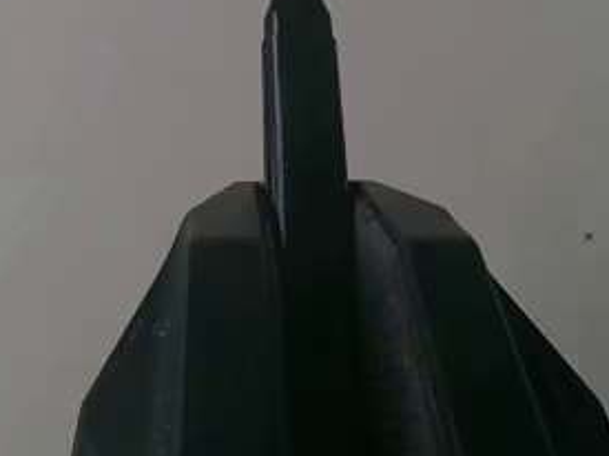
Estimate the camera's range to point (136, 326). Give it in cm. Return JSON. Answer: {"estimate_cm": 7.3}
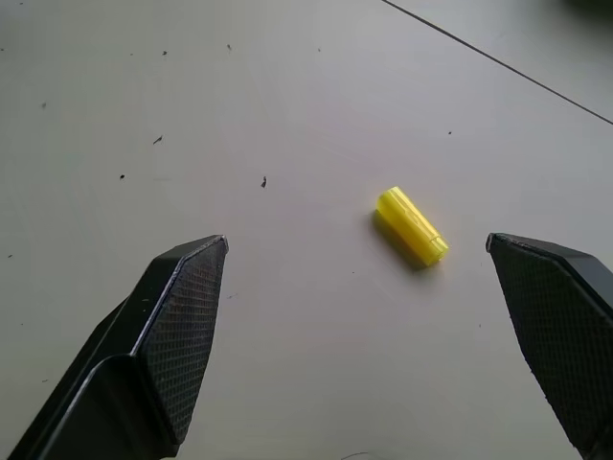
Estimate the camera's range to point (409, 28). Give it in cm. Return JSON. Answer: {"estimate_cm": 25.2}
